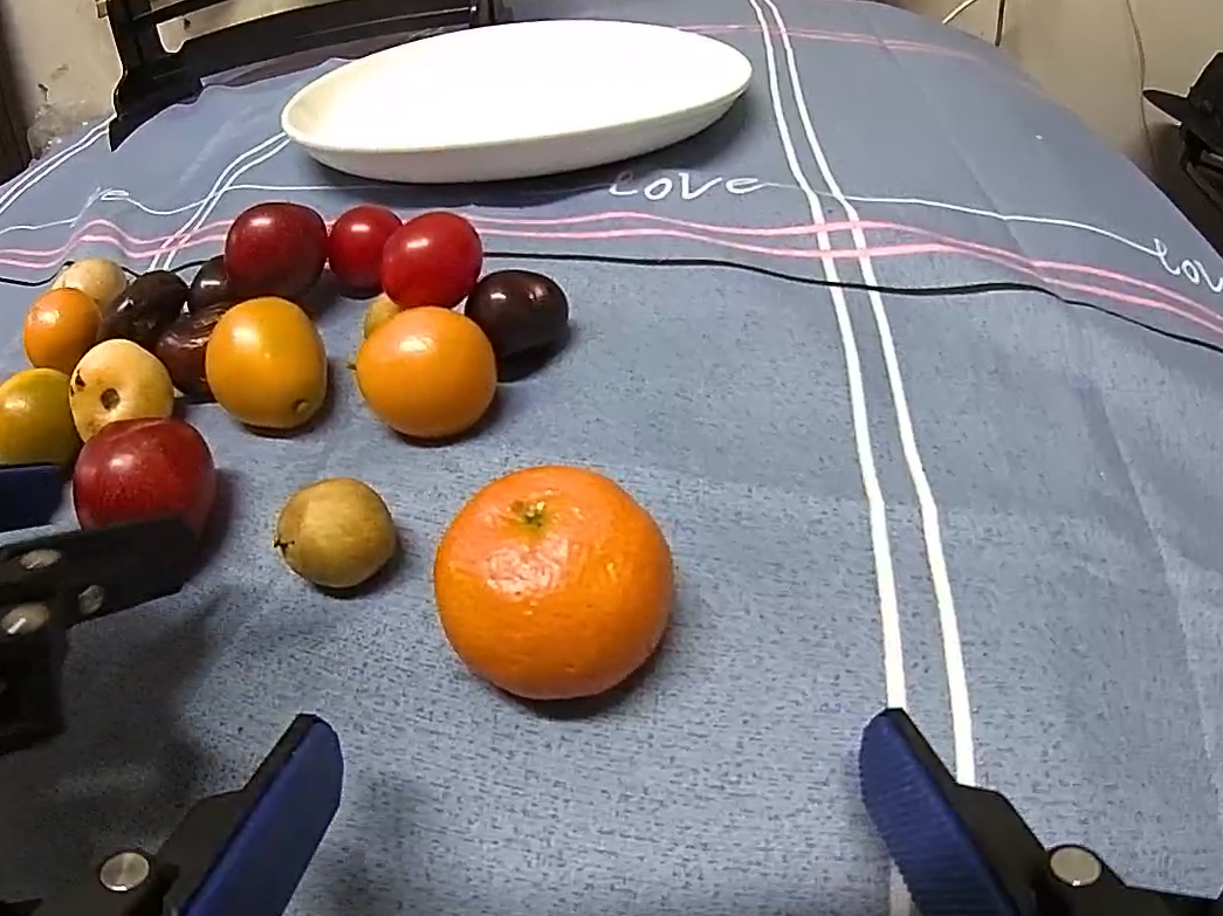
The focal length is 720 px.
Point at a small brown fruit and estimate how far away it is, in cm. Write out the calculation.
Pixel: (336, 531)
Edges: (305, 486), (367, 583)
Span in the image = √((367 − 305)² + (583 − 486)²) = 115 px
True span ≈ 2.6 cm
Distance = focal length × true span / span in the image = 720 × 2.6 / 115 = 16.3 cm
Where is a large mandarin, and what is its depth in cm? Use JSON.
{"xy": [552, 582], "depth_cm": 12.2}
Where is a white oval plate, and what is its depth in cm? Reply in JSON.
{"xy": [515, 96], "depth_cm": 37.4}
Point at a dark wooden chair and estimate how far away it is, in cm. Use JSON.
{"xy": [146, 32], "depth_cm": 45.3}
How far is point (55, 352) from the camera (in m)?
0.218
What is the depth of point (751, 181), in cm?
27.8
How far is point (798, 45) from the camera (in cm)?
41.0
